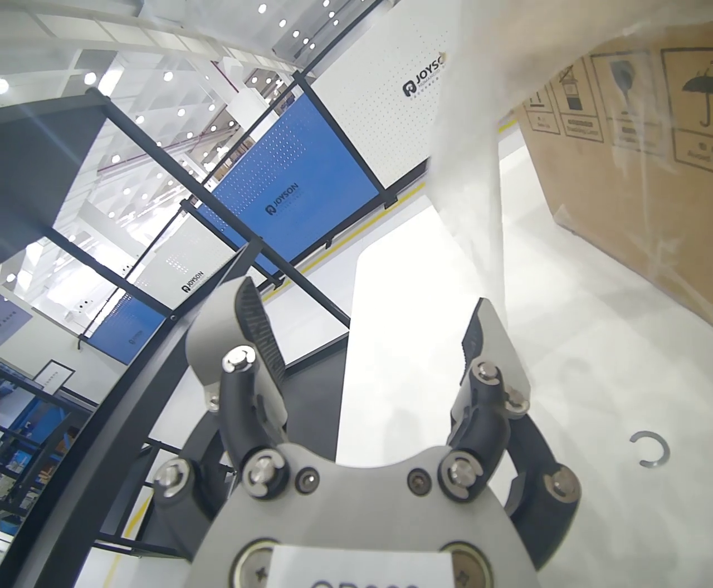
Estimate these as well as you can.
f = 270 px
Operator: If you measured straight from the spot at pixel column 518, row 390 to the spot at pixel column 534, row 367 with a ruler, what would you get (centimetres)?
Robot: 13.4 centimetres
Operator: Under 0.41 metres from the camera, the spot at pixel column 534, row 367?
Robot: Yes
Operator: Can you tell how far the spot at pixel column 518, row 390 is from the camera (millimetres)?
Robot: 83 millimetres
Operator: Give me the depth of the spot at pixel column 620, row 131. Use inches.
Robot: 4.8 inches
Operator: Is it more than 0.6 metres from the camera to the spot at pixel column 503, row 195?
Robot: No
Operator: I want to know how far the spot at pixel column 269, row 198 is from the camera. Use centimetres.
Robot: 232.2 centimetres
